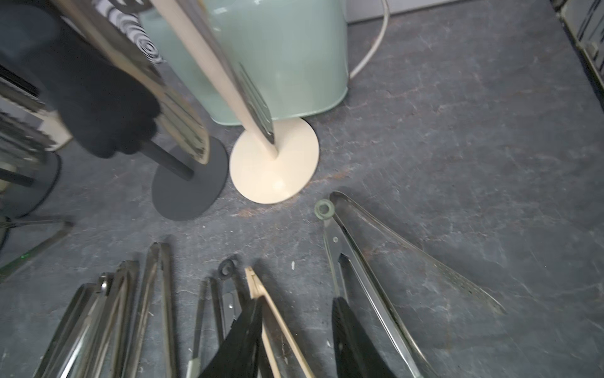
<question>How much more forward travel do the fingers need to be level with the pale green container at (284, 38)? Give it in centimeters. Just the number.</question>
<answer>19.3</answer>
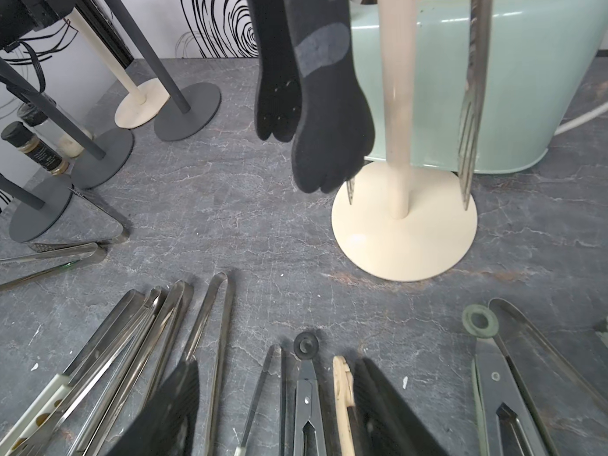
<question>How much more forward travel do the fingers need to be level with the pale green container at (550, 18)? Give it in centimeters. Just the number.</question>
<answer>14.9</answer>
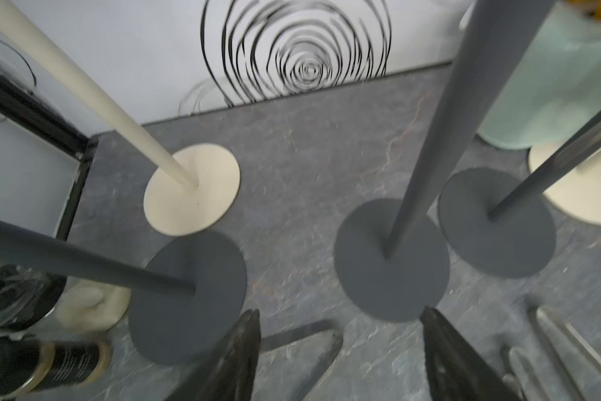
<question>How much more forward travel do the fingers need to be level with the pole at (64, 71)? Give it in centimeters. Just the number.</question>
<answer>16.2</answer>
